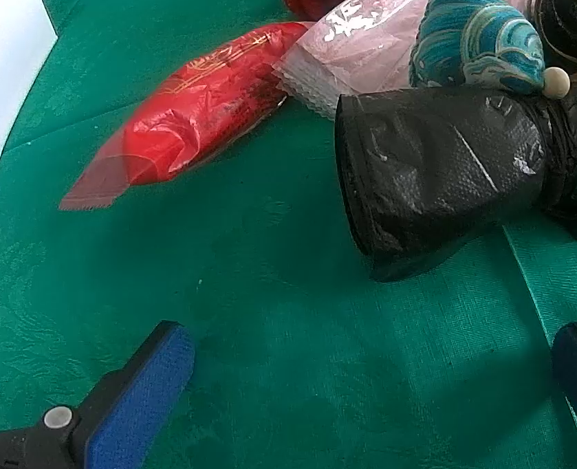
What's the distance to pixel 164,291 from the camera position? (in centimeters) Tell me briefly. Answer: Seen from the camera, pixel 164,291 lies at a depth of 13 cm.
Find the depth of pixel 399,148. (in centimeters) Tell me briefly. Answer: From the viewpoint of this photo, pixel 399,148 is 10 cm away.
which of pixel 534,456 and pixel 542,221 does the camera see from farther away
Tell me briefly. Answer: Given pixel 534,456 and pixel 542,221, the farther one from the lens is pixel 542,221.
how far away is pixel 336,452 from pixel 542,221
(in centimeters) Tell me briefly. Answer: A straight line from pixel 542,221 to pixel 336,452 would be 10 cm long.
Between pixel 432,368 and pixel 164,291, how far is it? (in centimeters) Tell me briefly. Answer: As the crow flies, pixel 164,291 to pixel 432,368 is 8 cm.
